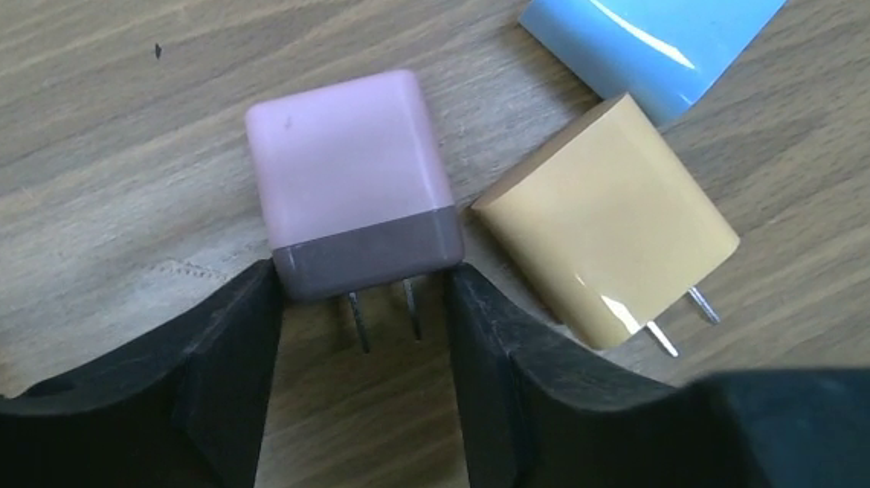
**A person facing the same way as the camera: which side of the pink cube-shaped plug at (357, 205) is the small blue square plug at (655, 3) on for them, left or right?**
Right.

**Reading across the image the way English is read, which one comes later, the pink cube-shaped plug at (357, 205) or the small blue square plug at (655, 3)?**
The small blue square plug.

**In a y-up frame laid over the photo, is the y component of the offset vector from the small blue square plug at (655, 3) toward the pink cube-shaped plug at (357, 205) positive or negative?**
Negative.

